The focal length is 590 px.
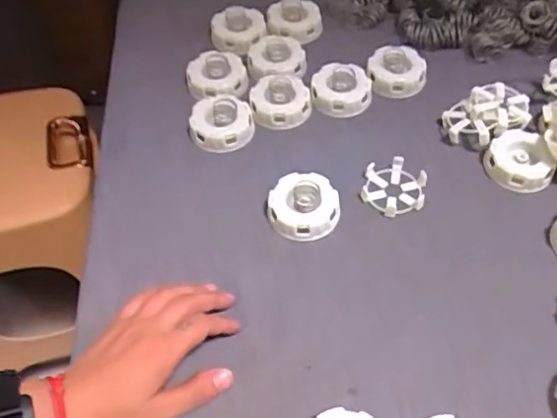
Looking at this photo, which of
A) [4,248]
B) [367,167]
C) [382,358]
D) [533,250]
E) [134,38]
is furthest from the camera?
[4,248]

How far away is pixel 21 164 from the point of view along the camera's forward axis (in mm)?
997

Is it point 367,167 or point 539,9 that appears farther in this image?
point 539,9

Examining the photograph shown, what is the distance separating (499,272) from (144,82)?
432mm

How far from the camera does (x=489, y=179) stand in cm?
55.1

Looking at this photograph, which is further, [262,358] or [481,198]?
[481,198]

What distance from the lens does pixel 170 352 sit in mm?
415

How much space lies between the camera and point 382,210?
1.739 ft

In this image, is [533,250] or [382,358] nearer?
[382,358]

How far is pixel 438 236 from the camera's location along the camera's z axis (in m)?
0.512

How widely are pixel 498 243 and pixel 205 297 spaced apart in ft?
0.835

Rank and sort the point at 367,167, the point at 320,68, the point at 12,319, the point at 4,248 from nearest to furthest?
the point at 367,167, the point at 320,68, the point at 4,248, the point at 12,319

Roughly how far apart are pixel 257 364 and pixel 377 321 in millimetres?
99

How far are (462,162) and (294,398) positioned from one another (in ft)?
0.925

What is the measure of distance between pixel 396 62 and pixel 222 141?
20.4 centimetres

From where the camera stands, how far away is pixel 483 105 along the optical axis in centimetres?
56.8

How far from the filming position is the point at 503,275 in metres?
0.487

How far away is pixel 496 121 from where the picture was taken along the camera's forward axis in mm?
557

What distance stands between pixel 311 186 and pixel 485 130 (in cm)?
17.9

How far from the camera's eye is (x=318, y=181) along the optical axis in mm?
520

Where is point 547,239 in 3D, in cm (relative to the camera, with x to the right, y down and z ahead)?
(23.4, 2.6, 50.3)

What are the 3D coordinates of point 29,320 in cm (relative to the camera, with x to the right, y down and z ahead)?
(-49.8, 22.4, 120.5)

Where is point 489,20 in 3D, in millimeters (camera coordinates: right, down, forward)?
(243, -218, 671)
